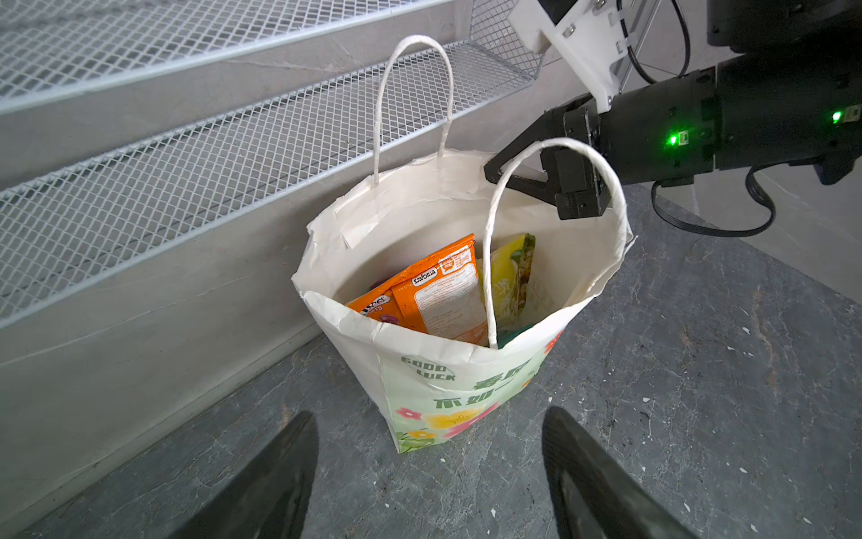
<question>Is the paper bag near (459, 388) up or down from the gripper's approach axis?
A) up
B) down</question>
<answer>B)</answer>
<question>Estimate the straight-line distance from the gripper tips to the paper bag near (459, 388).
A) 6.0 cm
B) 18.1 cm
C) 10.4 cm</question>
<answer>C)</answer>
